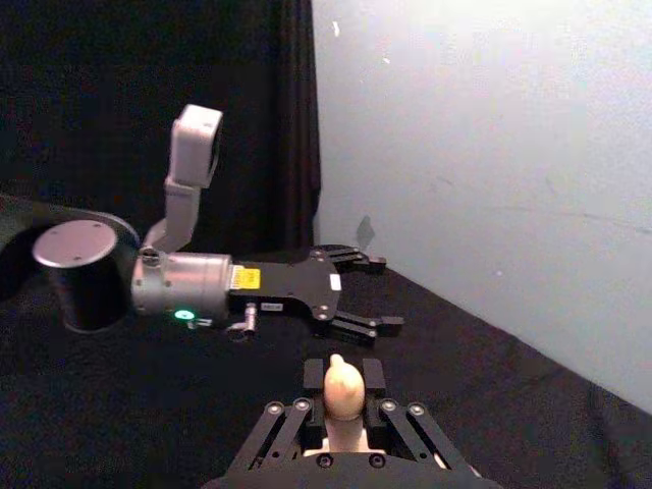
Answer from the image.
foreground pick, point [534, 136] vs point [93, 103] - point [534, 136]
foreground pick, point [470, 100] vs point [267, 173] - point [470, 100]
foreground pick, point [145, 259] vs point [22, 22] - point [145, 259]
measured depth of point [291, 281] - 0.354 m
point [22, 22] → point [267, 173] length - 0.520 m
